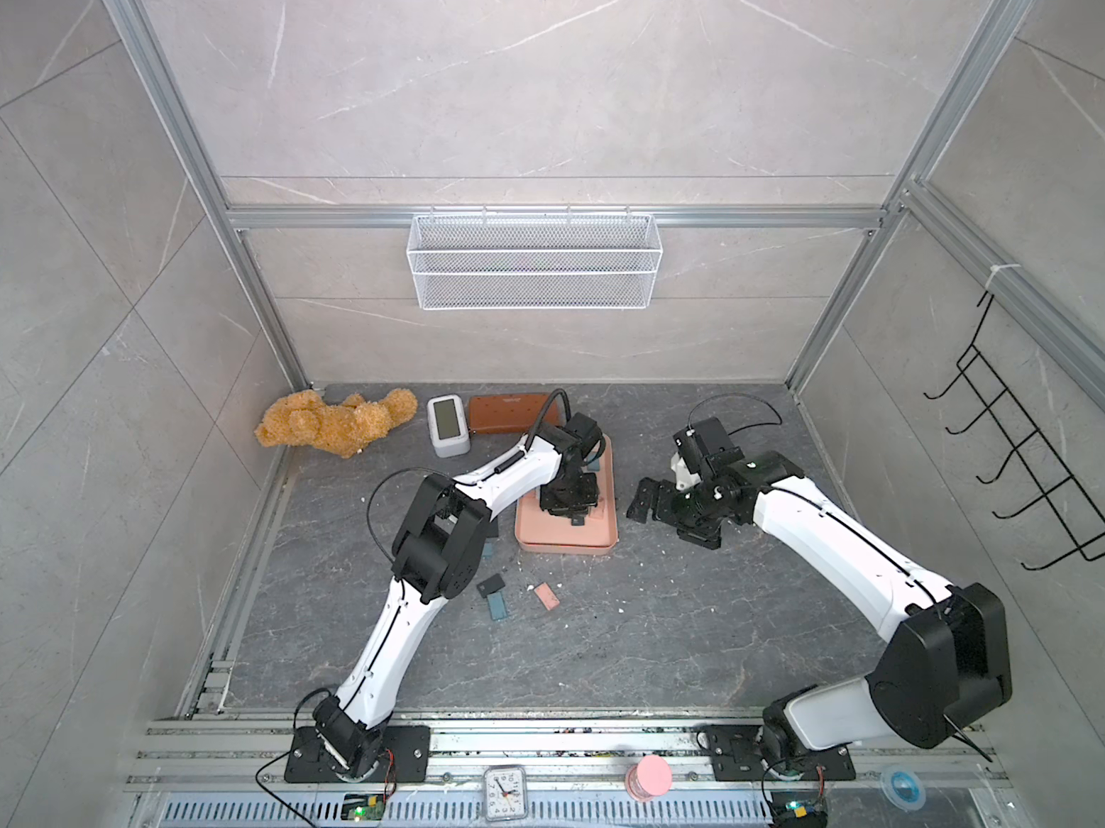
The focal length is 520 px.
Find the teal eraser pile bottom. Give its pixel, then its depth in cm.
(498, 609), 88.7 cm
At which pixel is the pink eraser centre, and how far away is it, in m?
(549, 599), 0.897 m
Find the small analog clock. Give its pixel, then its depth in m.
(505, 787), 0.712 m
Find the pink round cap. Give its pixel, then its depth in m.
(651, 777), 0.654 m
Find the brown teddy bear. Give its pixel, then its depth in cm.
(346, 428), 100.8 cm
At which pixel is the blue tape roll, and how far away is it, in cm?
(903, 788), 73.1 cm
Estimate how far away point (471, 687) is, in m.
0.815
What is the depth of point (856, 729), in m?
0.549
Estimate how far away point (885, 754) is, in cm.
76.9
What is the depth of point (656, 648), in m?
0.856
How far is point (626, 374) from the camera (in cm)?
126.4
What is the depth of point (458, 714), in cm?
81.0
